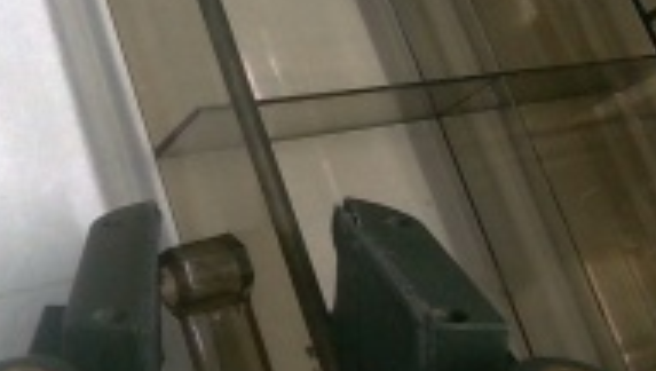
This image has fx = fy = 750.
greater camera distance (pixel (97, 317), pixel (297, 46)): pixel (297, 46)
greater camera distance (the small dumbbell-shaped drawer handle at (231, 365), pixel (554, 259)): pixel (554, 259)
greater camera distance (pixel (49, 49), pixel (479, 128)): pixel (479, 128)
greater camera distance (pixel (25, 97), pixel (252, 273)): pixel (25, 97)
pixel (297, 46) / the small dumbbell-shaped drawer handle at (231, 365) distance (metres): 0.08
